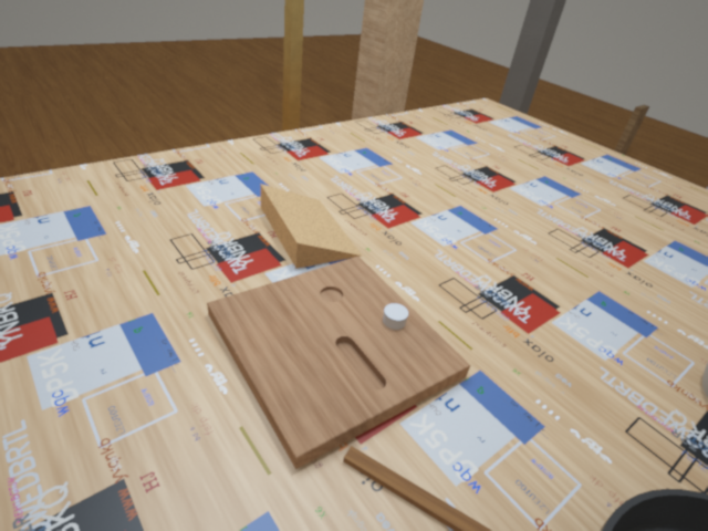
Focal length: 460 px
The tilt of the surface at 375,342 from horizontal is 0 degrees.
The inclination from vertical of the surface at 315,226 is 67 degrees.
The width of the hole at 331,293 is 0.02m.
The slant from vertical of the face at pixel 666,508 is 12 degrees.
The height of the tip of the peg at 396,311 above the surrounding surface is 0.01m.
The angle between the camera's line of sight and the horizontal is 37 degrees.
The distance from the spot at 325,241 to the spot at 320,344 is 0.12m.
